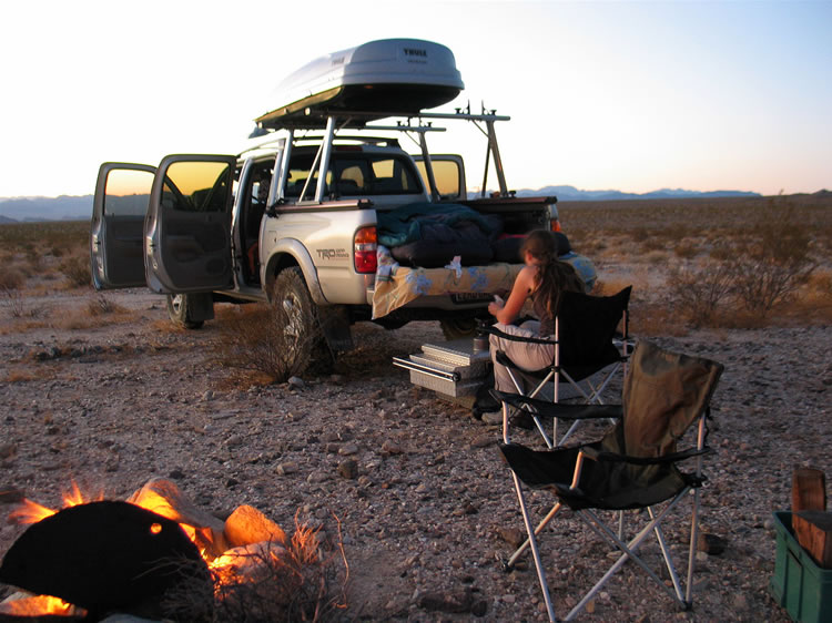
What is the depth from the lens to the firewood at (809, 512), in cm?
264.8
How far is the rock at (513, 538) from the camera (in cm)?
319.7
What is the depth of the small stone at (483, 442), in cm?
448.6
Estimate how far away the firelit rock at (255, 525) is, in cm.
293.2
